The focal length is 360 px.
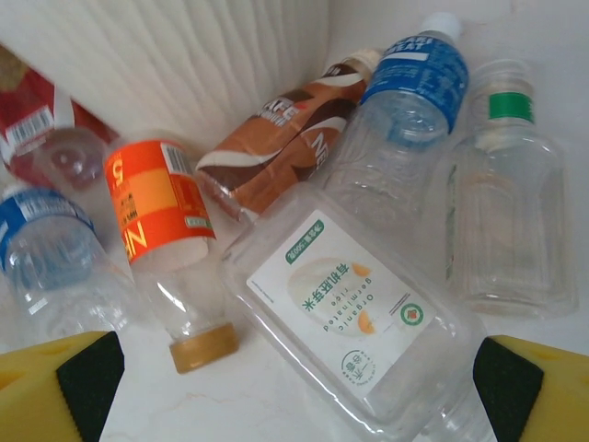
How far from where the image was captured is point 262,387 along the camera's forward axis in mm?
232

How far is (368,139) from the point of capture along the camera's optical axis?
23.6 centimetres

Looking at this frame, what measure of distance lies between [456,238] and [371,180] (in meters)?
0.065

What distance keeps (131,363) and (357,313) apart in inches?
6.59

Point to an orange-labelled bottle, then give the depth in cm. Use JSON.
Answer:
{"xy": [160, 216], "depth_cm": 22.3}

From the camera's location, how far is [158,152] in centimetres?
24.2

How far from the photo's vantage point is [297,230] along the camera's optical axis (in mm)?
210

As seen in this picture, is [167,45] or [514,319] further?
[514,319]

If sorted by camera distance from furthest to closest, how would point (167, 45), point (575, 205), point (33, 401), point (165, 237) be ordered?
point (575, 205), point (165, 237), point (167, 45), point (33, 401)

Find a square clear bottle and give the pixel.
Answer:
(345, 313)

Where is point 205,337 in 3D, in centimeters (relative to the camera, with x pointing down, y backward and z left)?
(6.9, -21.3, 5.1)

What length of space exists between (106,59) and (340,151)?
0.148m

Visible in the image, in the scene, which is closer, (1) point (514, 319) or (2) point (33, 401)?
(2) point (33, 401)

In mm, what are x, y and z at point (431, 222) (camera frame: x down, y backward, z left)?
(1, -252, -97)

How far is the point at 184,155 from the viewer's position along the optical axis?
260 millimetres

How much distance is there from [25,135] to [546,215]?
0.366 meters

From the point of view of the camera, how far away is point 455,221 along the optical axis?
231mm

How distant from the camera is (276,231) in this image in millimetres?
215

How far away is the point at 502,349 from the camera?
82 millimetres
